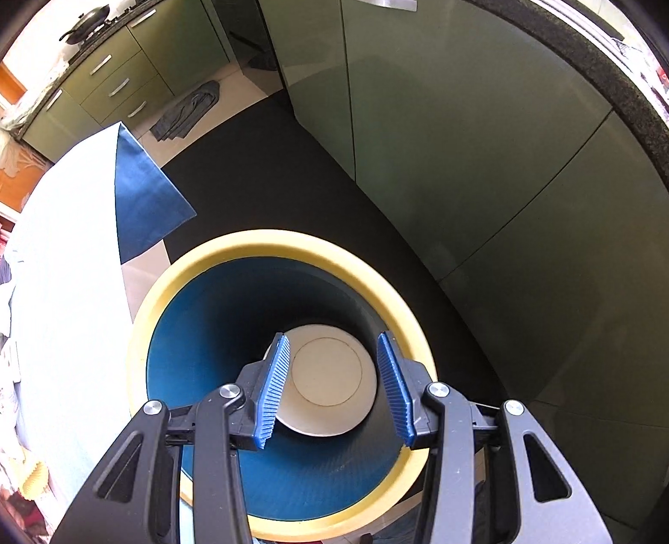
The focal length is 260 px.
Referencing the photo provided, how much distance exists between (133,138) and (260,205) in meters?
0.648

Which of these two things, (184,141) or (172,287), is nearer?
(172,287)

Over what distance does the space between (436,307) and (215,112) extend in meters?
1.419

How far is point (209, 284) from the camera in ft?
0.625

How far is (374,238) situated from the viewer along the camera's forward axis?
812 mm

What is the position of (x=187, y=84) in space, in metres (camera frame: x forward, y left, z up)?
(1.152, 0.915, 1.186)

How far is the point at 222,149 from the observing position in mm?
1021

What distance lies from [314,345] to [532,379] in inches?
21.50

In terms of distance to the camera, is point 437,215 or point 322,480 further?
point 437,215

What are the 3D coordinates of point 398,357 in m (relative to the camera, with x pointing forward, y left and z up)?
(0.097, -0.025, -0.033)

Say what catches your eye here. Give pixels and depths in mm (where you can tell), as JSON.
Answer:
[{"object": "paper cup", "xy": [327, 380]}, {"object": "yellow-rimmed blue trash bin", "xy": [263, 248], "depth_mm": 172}, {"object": "grey rag", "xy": [190, 110], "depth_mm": 1181}]

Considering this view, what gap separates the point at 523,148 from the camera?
0.220 metres

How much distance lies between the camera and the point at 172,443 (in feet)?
0.194

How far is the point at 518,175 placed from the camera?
0.837ft

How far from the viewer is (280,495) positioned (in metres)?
0.154

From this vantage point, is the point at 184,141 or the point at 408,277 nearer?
the point at 408,277

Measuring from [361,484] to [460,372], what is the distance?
662mm

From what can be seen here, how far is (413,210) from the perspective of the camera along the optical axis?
603mm
